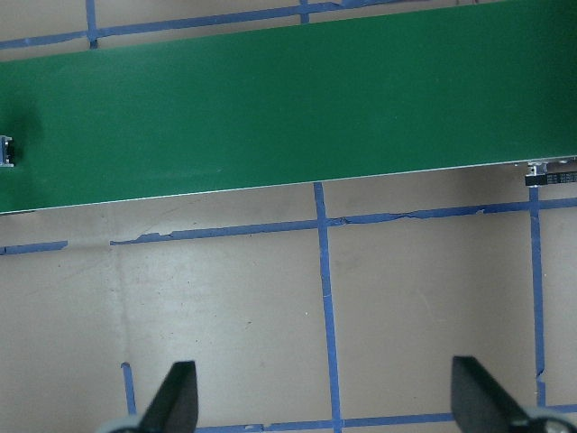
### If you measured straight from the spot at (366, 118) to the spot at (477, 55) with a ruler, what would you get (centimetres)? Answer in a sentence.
The direct distance between the spot at (366, 118) and the spot at (477, 55) works out to 11.8 cm.

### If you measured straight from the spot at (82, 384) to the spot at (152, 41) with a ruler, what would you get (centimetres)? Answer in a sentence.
The direct distance between the spot at (82, 384) and the spot at (152, 41) works out to 41.4 cm.

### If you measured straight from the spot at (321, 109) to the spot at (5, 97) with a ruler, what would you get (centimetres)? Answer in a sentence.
The direct distance between the spot at (321, 109) and the spot at (5, 97) works out to 31.5 cm.

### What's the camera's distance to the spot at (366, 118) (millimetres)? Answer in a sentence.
From the viewpoint of this photo, the spot at (366, 118) is 399 mm away.

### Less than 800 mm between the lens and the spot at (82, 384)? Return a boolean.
True

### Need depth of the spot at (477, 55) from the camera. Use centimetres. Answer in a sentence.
The depth of the spot at (477, 55) is 39.1 cm.

